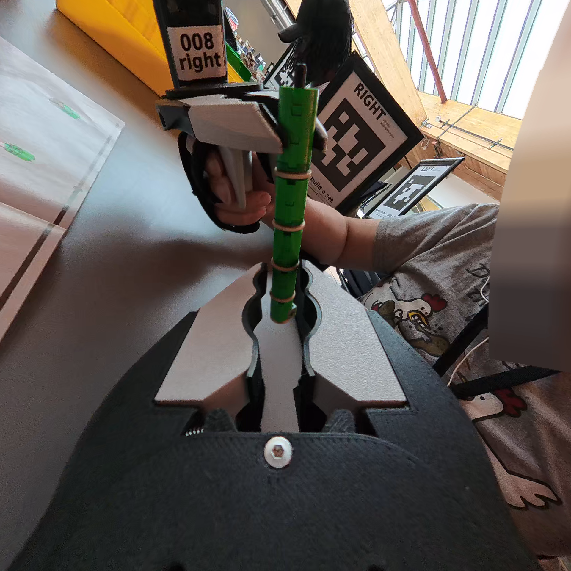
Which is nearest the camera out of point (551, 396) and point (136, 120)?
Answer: point (551, 396)
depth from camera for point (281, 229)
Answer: 4.8 inches
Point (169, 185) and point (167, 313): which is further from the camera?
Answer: point (169, 185)
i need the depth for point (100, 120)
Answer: 9.2 inches
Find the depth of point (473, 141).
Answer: 184.6 inches
